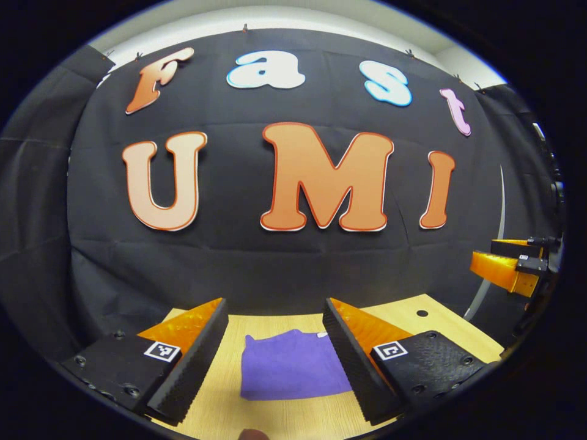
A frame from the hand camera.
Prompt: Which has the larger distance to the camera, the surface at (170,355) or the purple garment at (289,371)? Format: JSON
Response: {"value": "purple garment at (289,371)"}

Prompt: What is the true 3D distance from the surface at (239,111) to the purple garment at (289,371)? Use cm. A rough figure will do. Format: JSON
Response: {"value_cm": 83}

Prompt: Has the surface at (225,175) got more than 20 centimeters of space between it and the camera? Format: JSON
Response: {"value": true}

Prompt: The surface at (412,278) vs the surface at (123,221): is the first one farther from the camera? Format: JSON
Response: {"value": true}

